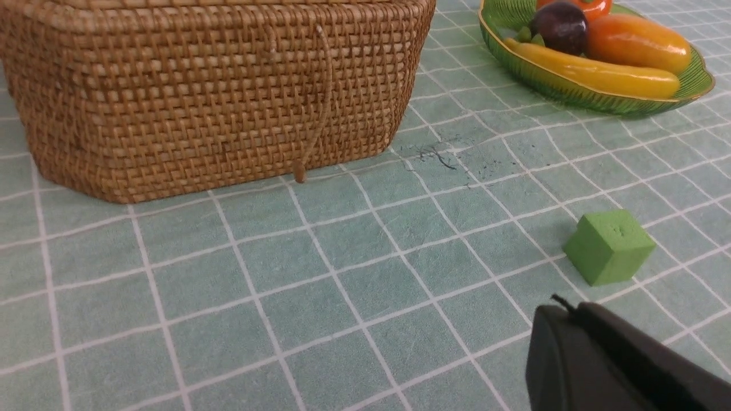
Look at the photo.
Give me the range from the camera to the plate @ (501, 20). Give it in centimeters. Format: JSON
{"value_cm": 62.6}

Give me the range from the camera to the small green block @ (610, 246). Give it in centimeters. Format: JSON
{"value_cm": 33.2}

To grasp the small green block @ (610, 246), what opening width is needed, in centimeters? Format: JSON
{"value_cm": 5.1}

